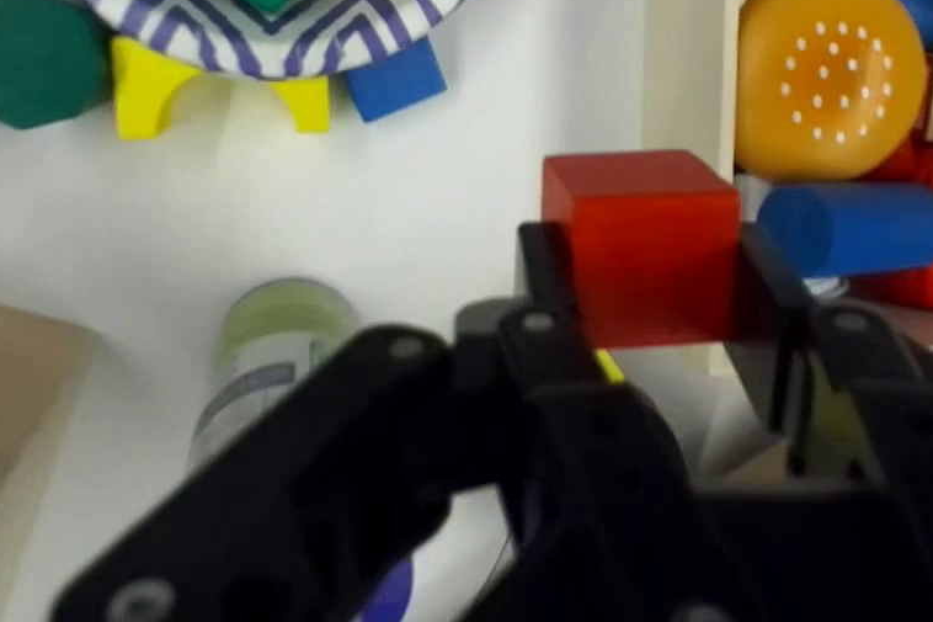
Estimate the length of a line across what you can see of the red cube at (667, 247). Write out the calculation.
Actual span ~ 3.0 cm
Edge pixels: (570, 253), (738, 243)
Span in the image = sqrt((738 - 570)**2 + (253 - 243)**2) = 168 px
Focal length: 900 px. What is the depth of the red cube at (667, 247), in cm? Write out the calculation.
Depth = focal length * actual span / span in the image = 900 * 3.0 / 168 = 16.1 cm
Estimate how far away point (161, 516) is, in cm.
9.0
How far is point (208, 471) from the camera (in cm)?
9.6
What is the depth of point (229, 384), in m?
0.235
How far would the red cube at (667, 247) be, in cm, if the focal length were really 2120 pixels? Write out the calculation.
Depth = focal length * actual span / span in the image = 2120 * 3.0 / 168 = 37.9 cm
